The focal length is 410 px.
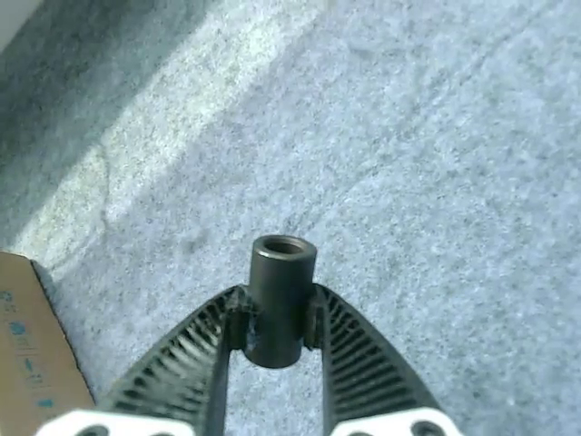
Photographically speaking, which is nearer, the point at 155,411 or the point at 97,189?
the point at 155,411

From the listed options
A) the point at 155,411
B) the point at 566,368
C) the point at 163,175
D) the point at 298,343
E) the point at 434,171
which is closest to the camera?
the point at 155,411

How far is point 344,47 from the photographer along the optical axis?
20.5 cm

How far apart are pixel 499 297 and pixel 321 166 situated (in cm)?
9.3

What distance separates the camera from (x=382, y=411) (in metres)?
0.08

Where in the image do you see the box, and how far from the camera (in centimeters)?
(33, 353), 20.2 centimeters

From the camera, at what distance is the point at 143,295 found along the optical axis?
215 millimetres

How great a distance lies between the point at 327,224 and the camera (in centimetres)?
18.6

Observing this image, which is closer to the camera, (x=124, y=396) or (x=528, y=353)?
(x=124, y=396)

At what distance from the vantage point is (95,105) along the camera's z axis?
0.27 m

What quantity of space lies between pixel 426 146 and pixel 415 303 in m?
0.07

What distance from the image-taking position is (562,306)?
0.14m

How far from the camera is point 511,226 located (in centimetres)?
15.7

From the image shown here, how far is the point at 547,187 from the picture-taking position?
15.6 centimetres

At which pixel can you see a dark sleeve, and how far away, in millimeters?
[281, 292], 104 millimeters

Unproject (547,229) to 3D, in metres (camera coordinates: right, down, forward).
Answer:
(0.092, 0.004, 0.152)

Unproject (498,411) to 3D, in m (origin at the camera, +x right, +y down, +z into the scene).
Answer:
(0.070, 0.068, 0.144)

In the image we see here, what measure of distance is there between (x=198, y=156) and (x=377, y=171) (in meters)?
0.10

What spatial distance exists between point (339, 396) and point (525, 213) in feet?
0.38
